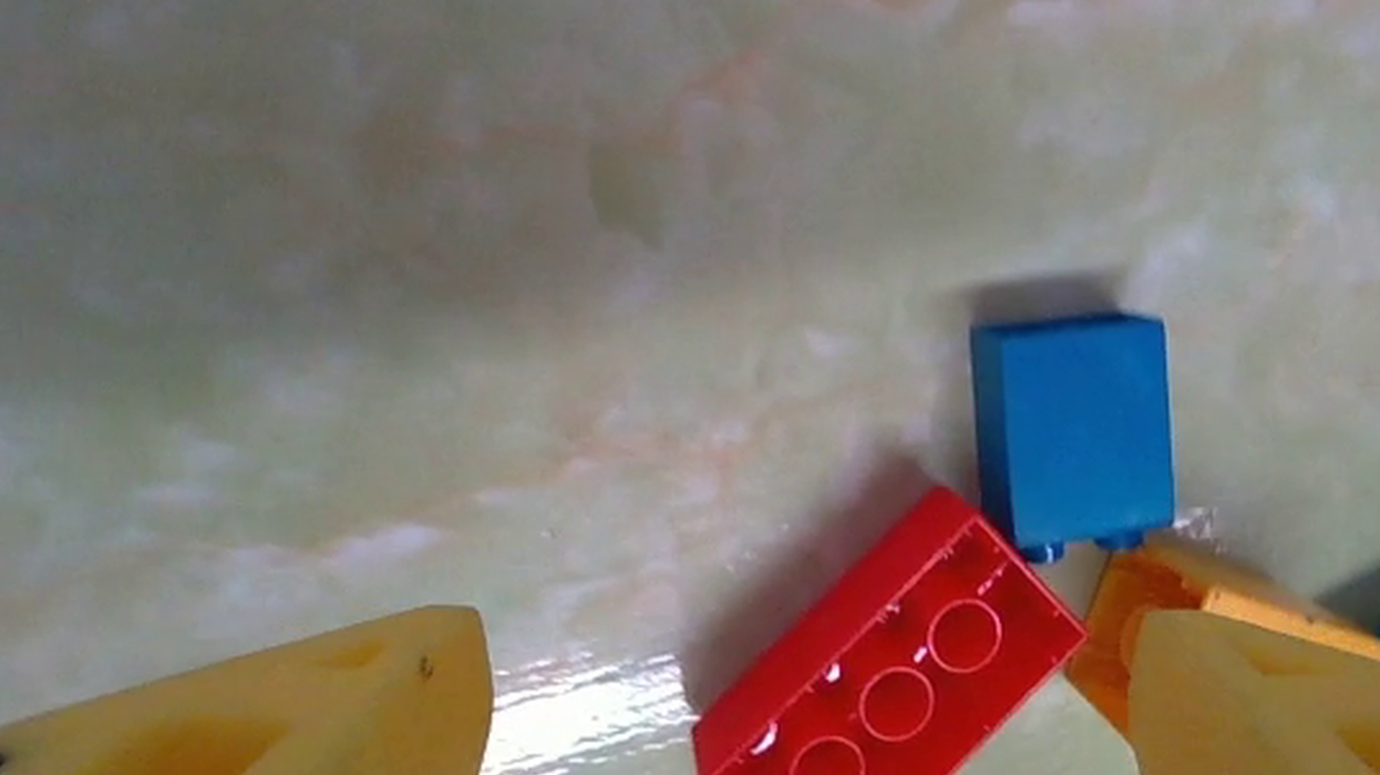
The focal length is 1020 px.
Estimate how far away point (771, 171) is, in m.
0.182
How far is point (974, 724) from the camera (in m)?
0.172
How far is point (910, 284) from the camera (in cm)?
18.8
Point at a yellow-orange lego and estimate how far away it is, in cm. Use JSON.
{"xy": [1172, 575], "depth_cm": 18.1}
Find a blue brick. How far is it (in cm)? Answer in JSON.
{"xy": [1069, 390], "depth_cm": 17.8}
